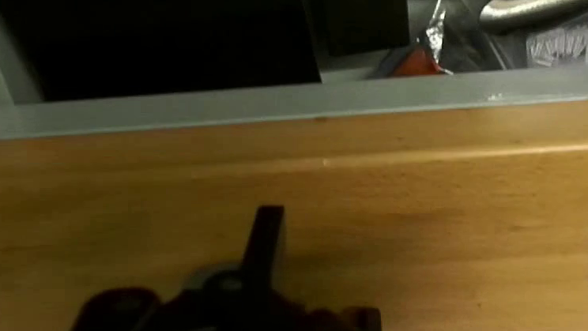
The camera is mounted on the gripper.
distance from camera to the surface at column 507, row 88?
Around 265 mm
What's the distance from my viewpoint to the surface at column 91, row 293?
Around 268 mm
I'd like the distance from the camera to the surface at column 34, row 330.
Around 281 mm
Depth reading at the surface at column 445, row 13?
Around 311 mm
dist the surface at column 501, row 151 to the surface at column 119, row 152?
Around 156 mm
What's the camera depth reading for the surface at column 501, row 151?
Around 222 mm
